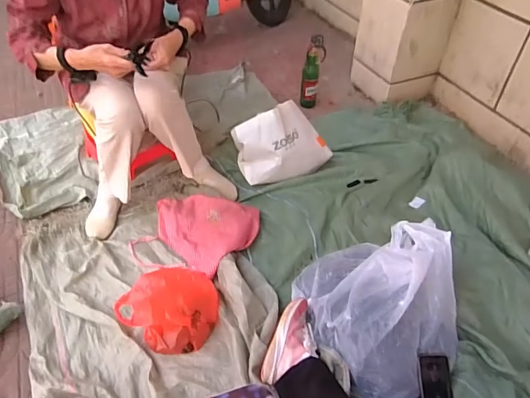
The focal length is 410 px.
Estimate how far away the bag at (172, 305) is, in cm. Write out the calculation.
Opposite edges: (113, 308), (219, 308)
Actual size ≈ 27.6 cm
Size in the image = 219 − 113 = 106 px
Depth = focal length × actual size / size in the image = 410 × 27.6 / 106 = 106.8 cm
